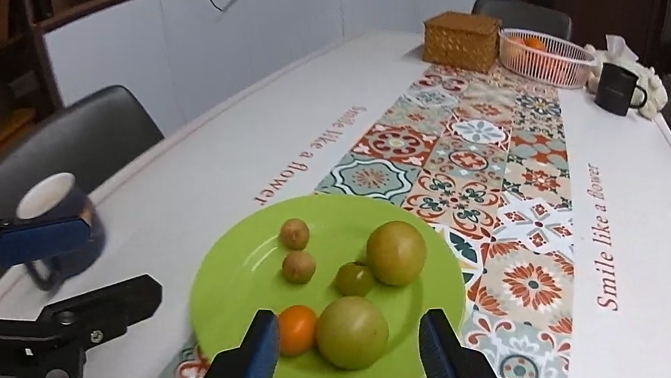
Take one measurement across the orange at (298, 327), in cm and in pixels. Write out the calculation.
True span ~ 3.4 cm
Edge pixels: (297, 305), (300, 354)
Span in the image = sqrt((300 - 297)**2 + (354 - 305)**2) = 49 px
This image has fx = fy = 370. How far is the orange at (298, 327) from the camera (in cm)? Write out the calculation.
Depth = focal length * true span / span in the image = 370 * 3.4 / 49 = 25.7 cm
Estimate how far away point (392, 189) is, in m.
0.408
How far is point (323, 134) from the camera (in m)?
0.509
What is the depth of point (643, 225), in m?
0.351
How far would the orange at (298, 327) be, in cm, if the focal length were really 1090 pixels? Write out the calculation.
Depth = focal length * true span / span in the image = 1090 * 3.4 / 49 = 75.6 cm
